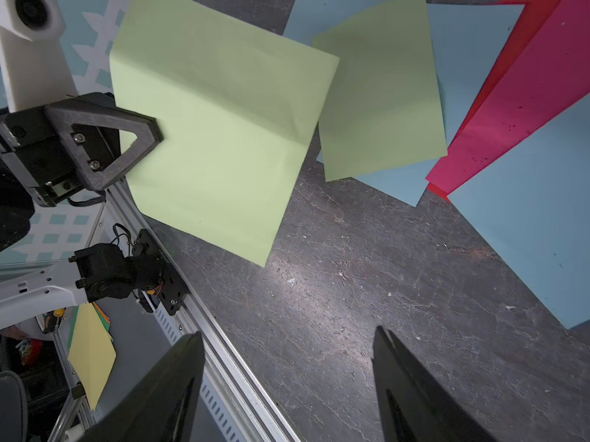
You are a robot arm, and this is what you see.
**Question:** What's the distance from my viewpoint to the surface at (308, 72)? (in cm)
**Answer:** 17.0 centimetres.

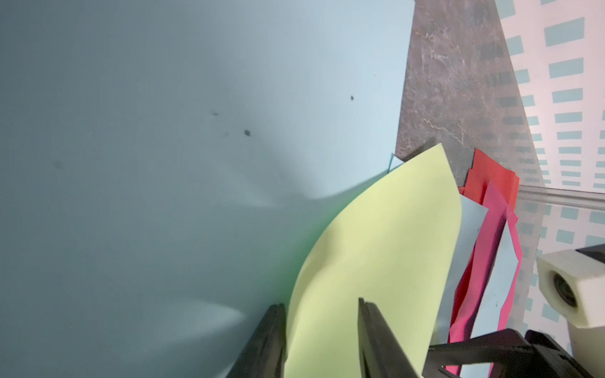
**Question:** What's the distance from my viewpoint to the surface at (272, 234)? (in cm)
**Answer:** 9.2 centimetres.

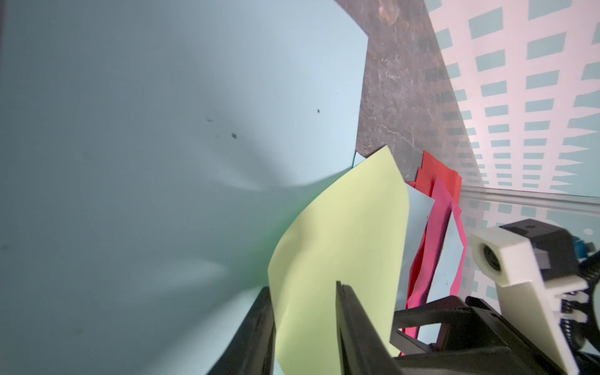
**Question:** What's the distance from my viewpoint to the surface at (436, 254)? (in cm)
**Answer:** 29.6 centimetres.

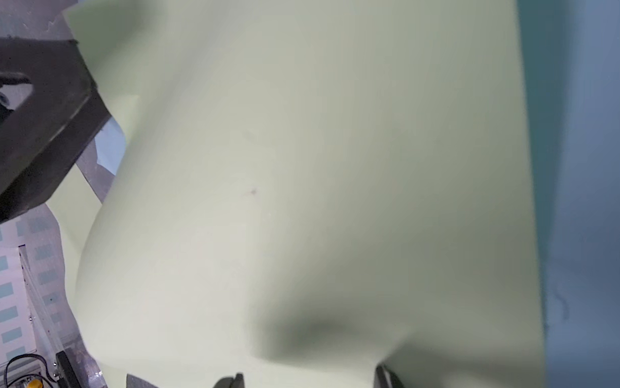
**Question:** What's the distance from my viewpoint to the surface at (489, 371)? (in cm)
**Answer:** 7.4 centimetres.

